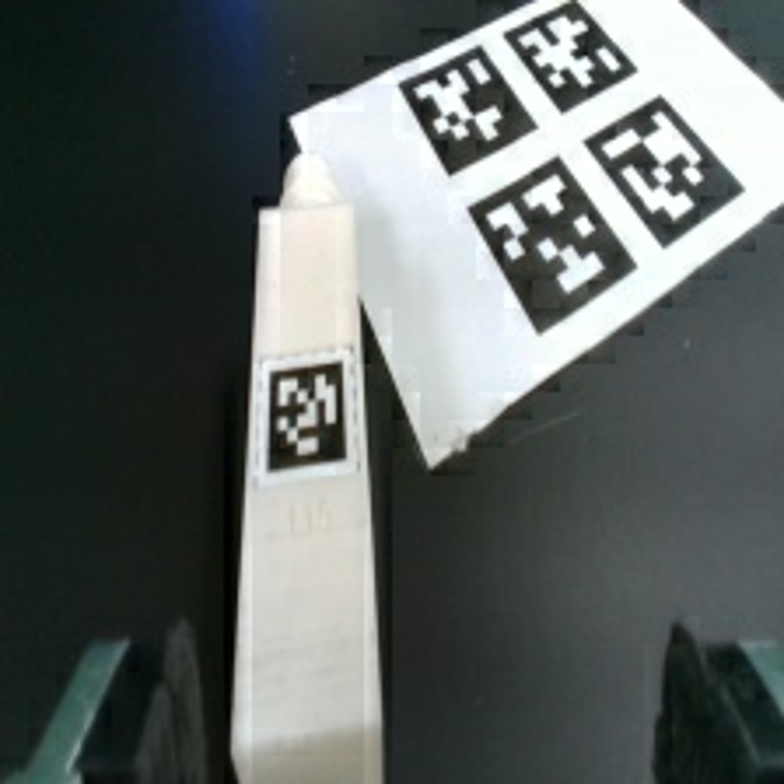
Jaw opening for the white square-section tagged block leg located at column 306, row 404?
Answer:
About 25 millimetres across.
